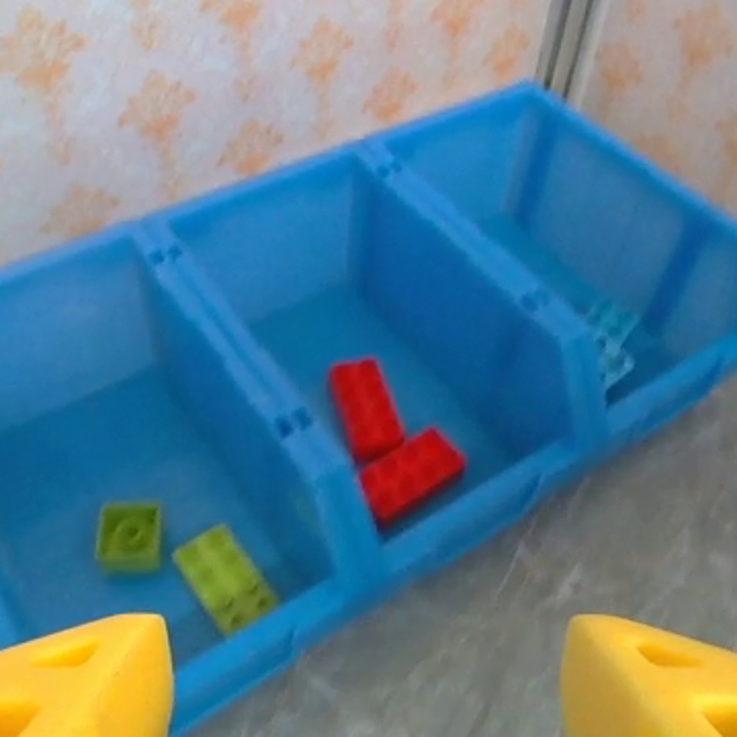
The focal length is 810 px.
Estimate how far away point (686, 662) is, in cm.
7.8
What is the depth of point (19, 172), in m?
0.531
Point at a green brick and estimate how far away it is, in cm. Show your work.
Pixel: (230, 588)
Edge pixels: (199, 597), (249, 561)
Apparent span = √((249 − 199)² + (597 − 561)²) = 62 px
Actual span ≈ 3.1 cm
Depth = focal length × actual span ÷ apparent span = 810 × 3.1 ÷ 62 = 40.5 cm
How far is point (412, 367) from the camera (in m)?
0.542
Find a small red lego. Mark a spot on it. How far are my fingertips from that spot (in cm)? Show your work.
Where the fingertips would meet: pixel (364, 652), depth ≈ 9.4 cm
Small red lego: pixel (357, 383), depth ≈ 50.5 cm
Ahead = object depth − fingertip depth = 50.5 − 9.4 = 41.1 cm
Right of the fingertips ≈ 0.1 cm
Down from the fingertips ≈ -1.6 cm
Total distance = √(ahead² + right² + down²) = √(41.1² + 0.1² + (-1.6)²) = 41.1 cm
